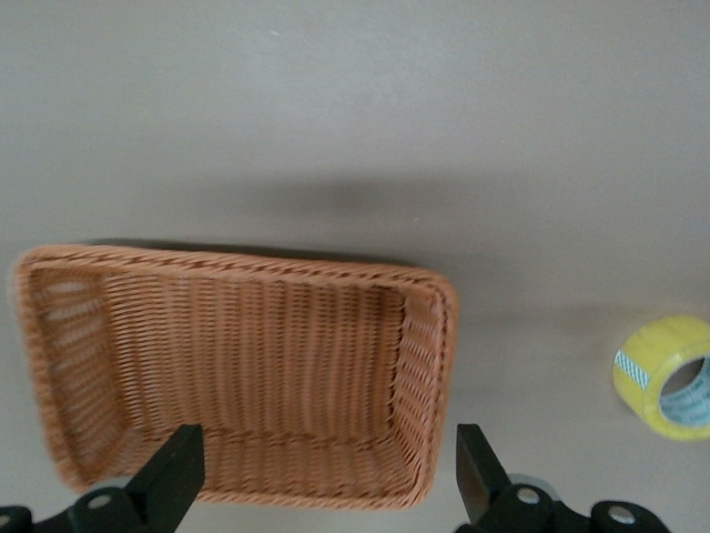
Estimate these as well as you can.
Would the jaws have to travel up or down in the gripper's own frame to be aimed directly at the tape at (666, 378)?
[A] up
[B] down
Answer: [B]
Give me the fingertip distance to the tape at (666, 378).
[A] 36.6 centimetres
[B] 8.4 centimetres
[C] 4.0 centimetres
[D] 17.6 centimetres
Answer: [A]
